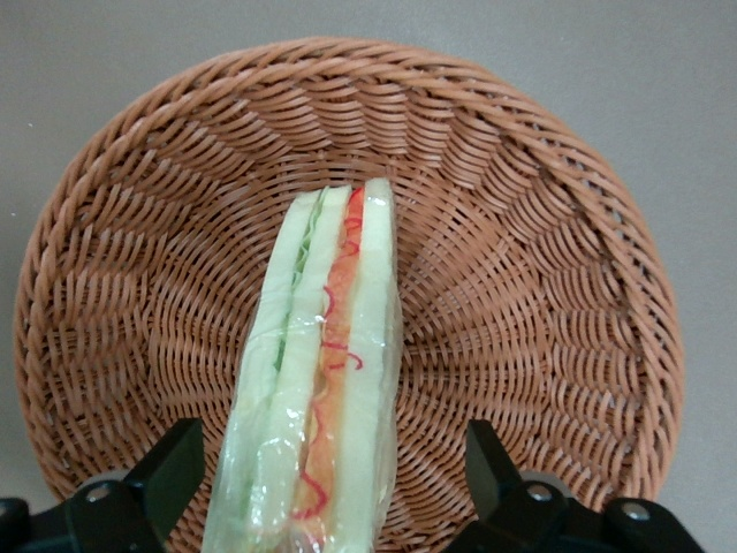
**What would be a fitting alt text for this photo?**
A wrapped sandwich lies in a round woven basket beneath a robot gripper.

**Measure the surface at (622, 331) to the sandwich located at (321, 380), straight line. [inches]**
It comes to 5.1 inches.

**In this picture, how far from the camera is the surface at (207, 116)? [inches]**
Maybe 7.4 inches.

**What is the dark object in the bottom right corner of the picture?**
A gripper finger

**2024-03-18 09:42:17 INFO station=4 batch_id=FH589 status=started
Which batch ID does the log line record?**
FH589

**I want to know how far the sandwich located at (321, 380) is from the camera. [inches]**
5.8 inches.

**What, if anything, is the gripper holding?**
The gripper isn't holding anything; its jaws are open.

